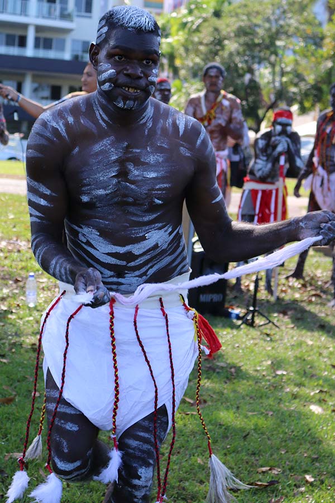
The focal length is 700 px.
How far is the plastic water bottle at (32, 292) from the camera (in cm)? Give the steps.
Opposite edges: (31, 272), (31, 307)
True size ≈ 35.4 cm
Size in the image = 307 - 272 = 35 px
Distance = focal length × true size / size in the image = 700 × 35.4 / 35 = 708.0 cm
